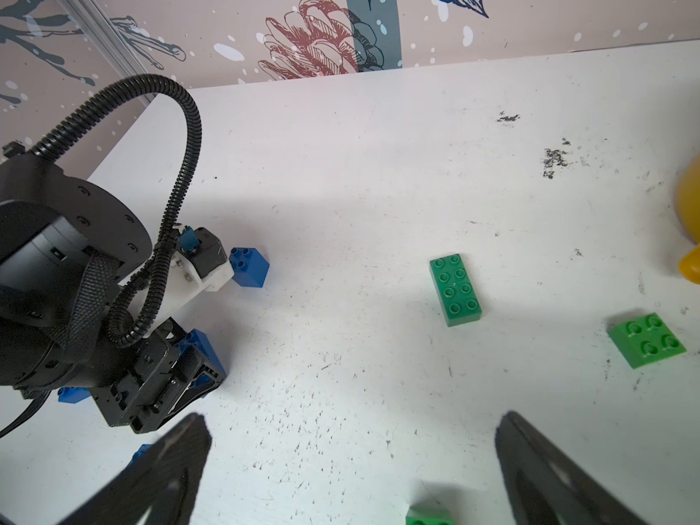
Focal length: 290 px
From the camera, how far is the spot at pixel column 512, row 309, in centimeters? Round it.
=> 29 centimeters
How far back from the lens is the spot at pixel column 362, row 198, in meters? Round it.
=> 0.40 meters
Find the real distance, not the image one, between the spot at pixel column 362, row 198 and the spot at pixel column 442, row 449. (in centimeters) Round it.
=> 28 centimeters
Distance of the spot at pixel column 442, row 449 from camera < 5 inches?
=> no
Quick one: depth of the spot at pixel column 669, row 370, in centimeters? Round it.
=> 24 centimeters
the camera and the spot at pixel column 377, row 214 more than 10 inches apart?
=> yes
